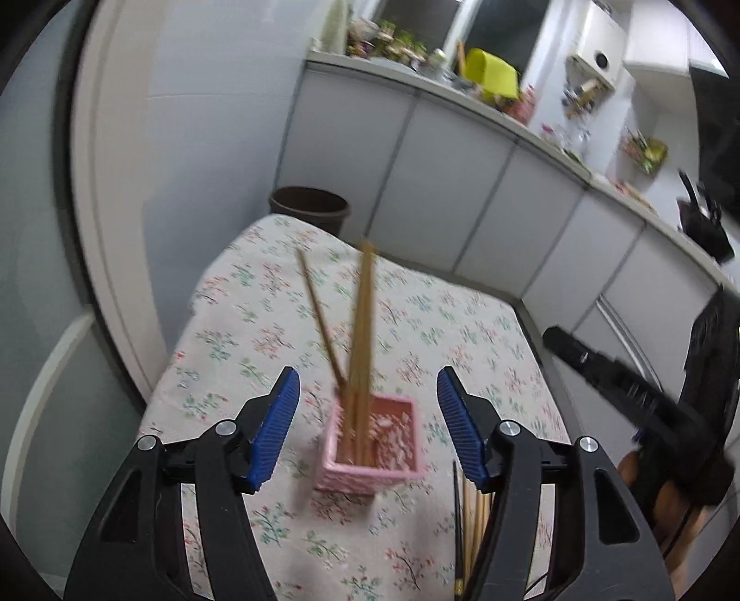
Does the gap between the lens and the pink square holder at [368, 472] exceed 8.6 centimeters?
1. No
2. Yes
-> 2. Yes
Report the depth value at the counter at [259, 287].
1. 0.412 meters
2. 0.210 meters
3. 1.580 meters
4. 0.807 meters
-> 1. 0.412 meters
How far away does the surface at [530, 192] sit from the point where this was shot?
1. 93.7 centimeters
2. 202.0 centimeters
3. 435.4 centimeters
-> 1. 93.7 centimeters
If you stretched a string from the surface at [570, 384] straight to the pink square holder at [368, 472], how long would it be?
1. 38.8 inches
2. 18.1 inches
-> 1. 38.8 inches
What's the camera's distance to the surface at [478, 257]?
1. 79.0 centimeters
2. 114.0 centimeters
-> 2. 114.0 centimeters
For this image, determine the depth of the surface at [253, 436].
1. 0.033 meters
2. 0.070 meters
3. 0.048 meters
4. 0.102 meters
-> 2. 0.070 meters
